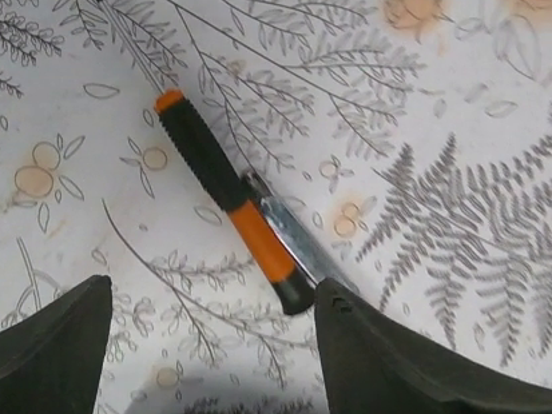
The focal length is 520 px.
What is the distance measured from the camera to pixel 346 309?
12.0 centimetres

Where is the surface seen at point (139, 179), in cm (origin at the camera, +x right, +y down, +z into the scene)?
(-4.8, -1.0, 17.9)

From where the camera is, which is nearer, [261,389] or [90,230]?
[90,230]

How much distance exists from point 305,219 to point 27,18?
0.118 metres

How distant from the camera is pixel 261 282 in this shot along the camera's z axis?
0.202m

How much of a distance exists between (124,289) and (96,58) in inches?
3.23

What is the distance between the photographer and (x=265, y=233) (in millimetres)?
187

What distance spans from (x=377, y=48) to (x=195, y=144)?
0.244 feet

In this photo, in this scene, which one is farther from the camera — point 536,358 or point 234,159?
point 536,358

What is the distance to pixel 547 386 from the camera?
0.256 m

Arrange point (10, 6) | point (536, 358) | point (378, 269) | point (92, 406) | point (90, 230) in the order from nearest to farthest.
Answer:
point (92, 406) → point (10, 6) → point (90, 230) → point (378, 269) → point (536, 358)

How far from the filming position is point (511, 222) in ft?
0.740

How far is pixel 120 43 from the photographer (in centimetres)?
16.7

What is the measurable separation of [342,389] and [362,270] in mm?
97

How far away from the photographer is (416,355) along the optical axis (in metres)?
0.092

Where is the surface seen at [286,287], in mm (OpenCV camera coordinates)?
(4, 30, 192)

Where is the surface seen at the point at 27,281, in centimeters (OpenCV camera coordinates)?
(-8.9, 2.7, 17.7)

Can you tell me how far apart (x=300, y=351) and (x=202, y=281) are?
5.3 cm

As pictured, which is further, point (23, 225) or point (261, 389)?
point (261, 389)

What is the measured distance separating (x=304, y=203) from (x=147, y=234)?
59 millimetres

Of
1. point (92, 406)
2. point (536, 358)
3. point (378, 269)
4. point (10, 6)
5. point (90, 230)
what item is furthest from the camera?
point (536, 358)

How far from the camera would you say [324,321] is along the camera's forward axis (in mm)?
141

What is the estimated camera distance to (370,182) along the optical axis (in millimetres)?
203
